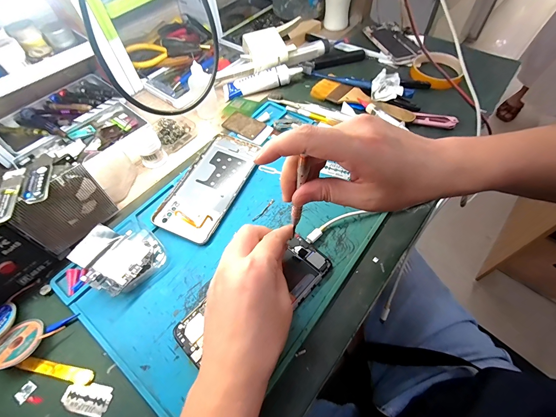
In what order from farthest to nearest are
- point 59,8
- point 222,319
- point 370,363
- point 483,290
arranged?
point 483,290, point 370,363, point 59,8, point 222,319

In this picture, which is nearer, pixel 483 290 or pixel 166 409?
pixel 166 409

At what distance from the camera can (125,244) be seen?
309mm

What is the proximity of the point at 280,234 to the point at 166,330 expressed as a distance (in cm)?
14.5

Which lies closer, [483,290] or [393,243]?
[393,243]

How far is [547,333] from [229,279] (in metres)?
1.168

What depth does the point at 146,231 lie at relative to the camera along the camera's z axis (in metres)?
0.329

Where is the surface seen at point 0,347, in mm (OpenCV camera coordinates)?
(-254, 127, 260)

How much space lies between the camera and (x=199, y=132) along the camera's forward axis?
433mm

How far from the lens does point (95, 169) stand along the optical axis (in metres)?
0.382

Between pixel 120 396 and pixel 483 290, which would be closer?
pixel 120 396

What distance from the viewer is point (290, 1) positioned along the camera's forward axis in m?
0.556

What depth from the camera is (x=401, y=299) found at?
52.9 cm

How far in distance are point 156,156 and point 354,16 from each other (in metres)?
0.502

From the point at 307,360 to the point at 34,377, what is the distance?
0.817ft

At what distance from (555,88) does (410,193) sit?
5.689 feet

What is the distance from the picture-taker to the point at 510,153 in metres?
0.229

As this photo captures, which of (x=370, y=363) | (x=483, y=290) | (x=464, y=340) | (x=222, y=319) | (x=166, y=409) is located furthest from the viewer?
(x=483, y=290)

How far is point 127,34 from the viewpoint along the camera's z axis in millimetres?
534

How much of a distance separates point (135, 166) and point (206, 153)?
10.5cm

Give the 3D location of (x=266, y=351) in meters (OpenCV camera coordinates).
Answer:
(-0.008, 0.099, 0.198)

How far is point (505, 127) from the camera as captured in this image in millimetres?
1509

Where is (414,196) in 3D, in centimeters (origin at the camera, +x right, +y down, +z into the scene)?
(10.3, -0.9, 21.6)
